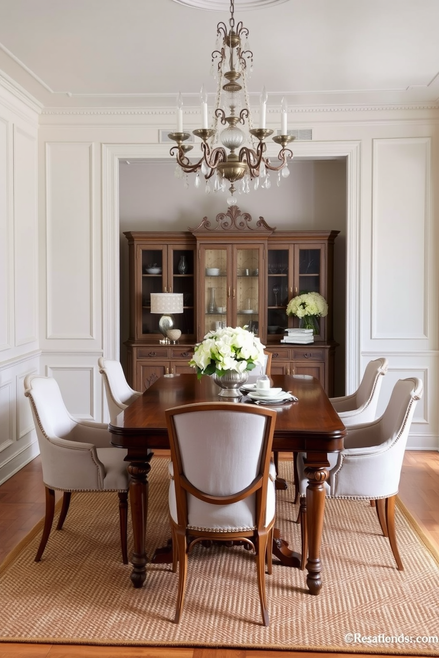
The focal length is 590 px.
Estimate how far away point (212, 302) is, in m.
5.512
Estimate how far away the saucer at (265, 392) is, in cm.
316.0
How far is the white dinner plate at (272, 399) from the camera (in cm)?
310.7
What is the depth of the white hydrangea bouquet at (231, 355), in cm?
297.3
